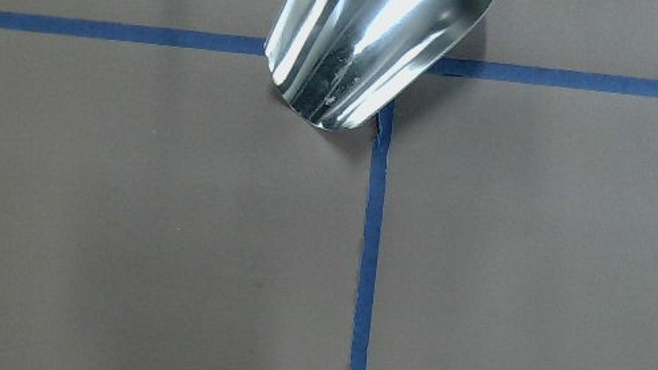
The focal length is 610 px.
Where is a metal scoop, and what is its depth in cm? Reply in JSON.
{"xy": [381, 3], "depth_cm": 33.3}
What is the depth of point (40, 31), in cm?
36.0
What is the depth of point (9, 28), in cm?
36.0
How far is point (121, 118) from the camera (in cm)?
36.0
